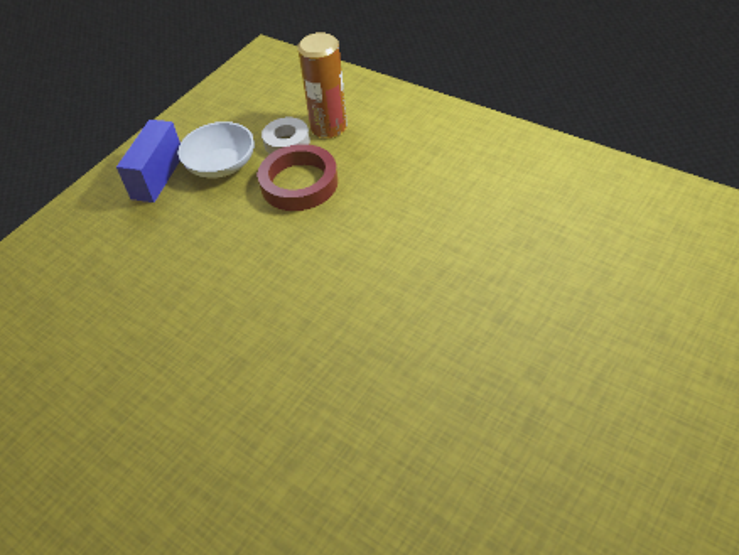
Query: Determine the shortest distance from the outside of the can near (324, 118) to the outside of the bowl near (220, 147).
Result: 3 inches.
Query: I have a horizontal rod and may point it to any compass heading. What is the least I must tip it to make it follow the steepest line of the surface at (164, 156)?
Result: 90 degrees.
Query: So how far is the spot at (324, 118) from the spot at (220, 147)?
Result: 6 inches.
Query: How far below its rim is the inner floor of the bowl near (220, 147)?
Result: 1 inch.
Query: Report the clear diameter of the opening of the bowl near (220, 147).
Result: 4 inches.
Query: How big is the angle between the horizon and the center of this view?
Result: 49 degrees.
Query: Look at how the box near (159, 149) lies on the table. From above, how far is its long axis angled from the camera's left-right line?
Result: 75 degrees.
